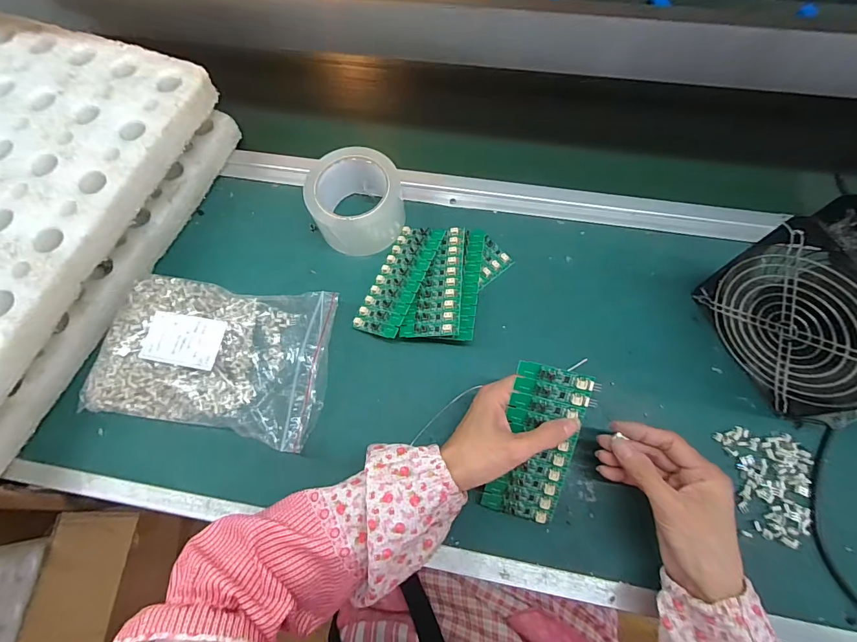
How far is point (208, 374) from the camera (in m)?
0.382
